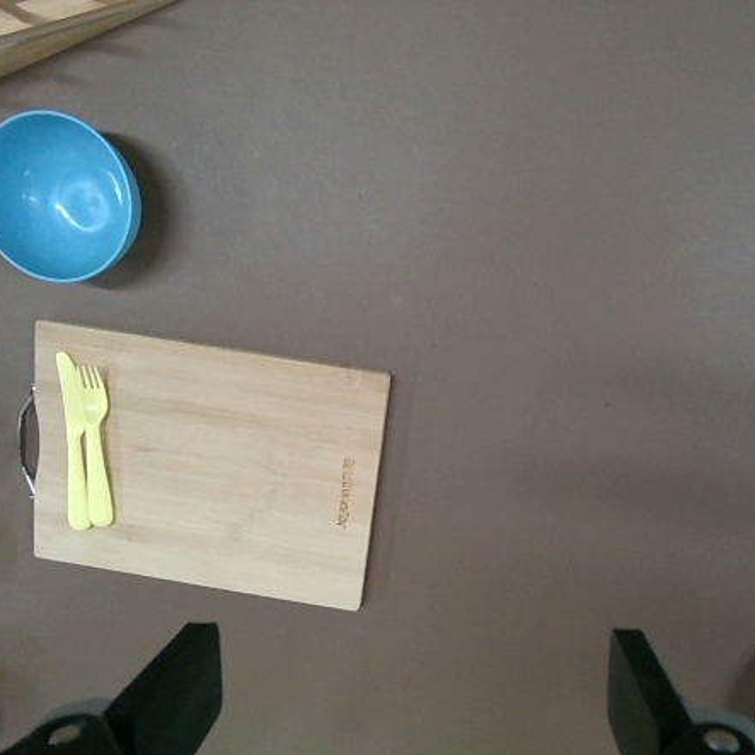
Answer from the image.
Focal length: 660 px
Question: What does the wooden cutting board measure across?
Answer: Approximately 32.4 centimeters

